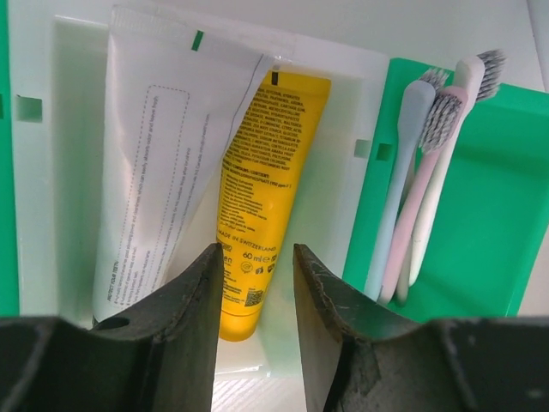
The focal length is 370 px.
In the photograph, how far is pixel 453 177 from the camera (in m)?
0.24

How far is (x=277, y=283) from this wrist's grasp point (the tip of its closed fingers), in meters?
0.05

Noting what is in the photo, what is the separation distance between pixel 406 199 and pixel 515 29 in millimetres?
171

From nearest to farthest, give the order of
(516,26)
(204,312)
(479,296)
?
(204,312) < (479,296) < (516,26)

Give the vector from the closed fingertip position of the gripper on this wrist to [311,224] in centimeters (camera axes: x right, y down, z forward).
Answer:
(2.3, -1.0, 1.3)

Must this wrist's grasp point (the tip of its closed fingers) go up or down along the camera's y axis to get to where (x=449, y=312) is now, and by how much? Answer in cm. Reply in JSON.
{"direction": "down", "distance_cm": 4.9}

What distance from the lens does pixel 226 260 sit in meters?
0.18

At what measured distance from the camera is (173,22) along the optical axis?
0.356ft

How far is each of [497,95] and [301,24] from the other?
0.338ft

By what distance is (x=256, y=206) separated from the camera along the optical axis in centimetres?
17.1

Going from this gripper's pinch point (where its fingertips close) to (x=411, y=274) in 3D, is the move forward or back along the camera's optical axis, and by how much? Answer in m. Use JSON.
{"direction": "forward", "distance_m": 0.083}

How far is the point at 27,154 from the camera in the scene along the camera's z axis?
104mm

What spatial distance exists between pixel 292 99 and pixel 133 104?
64 millimetres

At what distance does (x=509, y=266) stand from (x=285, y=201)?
0.13 m

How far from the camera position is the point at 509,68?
256 millimetres

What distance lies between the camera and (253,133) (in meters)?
0.16

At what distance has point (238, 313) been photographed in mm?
195

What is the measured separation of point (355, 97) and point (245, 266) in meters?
0.10

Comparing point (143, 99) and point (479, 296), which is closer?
point (143, 99)

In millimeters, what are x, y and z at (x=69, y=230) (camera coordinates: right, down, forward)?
(-73, 9, 127)

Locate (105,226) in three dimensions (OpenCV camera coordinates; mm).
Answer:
(-62, 7, 133)

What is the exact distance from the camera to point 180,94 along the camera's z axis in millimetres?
118

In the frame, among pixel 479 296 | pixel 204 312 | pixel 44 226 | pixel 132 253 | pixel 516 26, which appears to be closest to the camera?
pixel 204 312

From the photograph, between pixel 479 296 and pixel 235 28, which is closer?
pixel 235 28

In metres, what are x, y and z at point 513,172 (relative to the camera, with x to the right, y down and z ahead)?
(0.128, -0.018, 0.200)

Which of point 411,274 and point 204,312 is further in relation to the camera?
point 411,274

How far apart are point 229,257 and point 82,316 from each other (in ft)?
0.23
